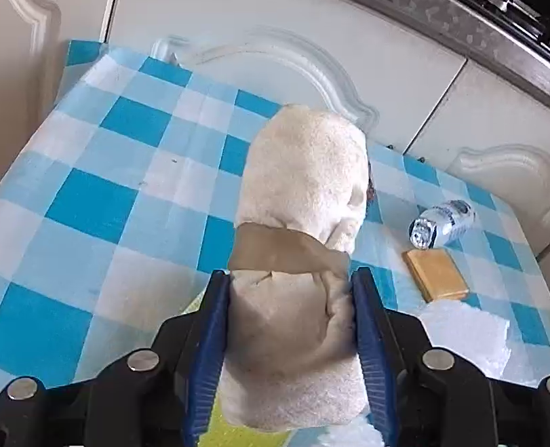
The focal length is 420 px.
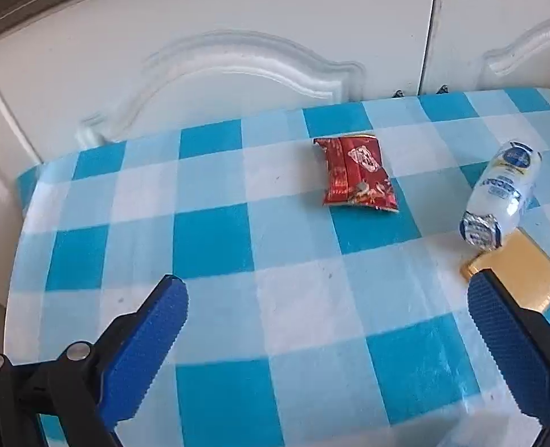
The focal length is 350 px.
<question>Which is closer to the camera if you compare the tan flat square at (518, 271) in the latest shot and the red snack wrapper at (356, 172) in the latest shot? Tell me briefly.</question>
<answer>Pretty sure it's the tan flat square.</answer>
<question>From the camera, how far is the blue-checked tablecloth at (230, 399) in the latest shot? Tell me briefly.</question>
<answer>Its depth is about 182 mm.</answer>
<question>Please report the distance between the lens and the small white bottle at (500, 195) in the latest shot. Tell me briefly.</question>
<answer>About 188 mm from the camera.</answer>
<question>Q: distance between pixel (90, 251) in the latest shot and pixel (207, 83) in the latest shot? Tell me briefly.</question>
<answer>It comes to 169 mm.</answer>
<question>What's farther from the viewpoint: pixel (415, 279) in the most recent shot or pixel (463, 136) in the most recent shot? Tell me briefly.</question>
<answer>Pixel (463, 136) in the most recent shot is farther.</answer>
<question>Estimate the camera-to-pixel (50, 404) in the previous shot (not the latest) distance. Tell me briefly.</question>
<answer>Approximately 72 mm.</answer>
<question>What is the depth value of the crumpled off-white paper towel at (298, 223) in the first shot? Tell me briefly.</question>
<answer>The depth is 117 mm.</answer>
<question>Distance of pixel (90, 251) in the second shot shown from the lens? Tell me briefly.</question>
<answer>It's roughly 247 mm from the lens.</answer>
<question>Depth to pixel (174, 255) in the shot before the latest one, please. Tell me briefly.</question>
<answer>Looks like 286 mm.</answer>
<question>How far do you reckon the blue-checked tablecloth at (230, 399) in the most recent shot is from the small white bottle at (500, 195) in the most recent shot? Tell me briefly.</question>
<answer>Around 206 mm.</answer>
